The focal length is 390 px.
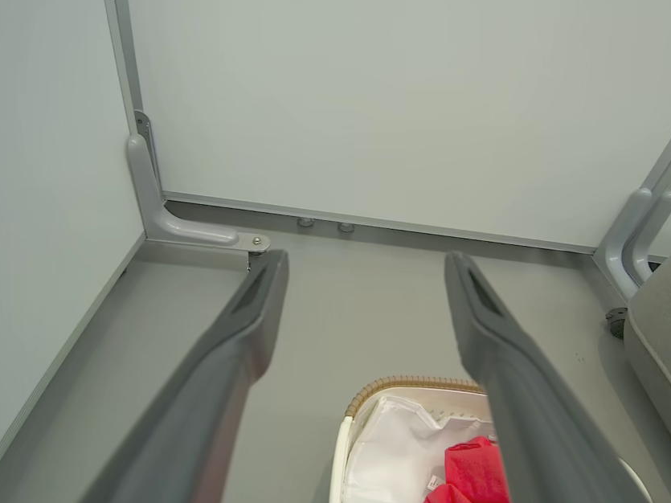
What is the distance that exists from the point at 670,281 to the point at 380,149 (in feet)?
1.77

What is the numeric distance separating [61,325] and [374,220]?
1.924ft

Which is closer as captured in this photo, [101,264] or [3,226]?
[3,226]

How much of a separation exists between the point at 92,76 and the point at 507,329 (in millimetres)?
607

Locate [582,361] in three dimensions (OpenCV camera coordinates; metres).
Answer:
(0.476, 0.210, 0.706)

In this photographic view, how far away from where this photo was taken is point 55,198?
1.547 feet

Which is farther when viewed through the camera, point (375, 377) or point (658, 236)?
point (658, 236)

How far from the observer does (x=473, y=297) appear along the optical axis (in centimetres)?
9.6

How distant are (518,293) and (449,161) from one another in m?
0.34

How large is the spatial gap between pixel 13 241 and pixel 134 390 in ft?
0.92

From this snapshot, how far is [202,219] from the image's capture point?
0.91m

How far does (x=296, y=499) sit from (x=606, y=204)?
2.705 ft

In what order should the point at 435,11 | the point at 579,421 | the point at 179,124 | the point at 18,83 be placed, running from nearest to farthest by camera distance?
the point at 579,421 → the point at 18,83 → the point at 435,11 → the point at 179,124

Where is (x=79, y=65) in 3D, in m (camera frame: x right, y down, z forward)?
(-0.311, -0.226, 0.485)

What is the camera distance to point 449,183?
0.79 m

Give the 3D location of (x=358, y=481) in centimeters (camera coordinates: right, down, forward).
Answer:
(2.7, 26.8, 43.6)

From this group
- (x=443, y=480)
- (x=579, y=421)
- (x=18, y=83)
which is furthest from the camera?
(x=443, y=480)

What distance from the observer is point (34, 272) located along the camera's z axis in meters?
0.45

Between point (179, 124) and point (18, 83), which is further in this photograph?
point (179, 124)

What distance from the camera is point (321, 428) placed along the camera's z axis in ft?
1.84

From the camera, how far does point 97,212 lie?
56.5cm

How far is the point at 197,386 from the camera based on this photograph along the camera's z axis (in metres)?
0.07

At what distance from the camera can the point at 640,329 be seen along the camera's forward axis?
608 mm
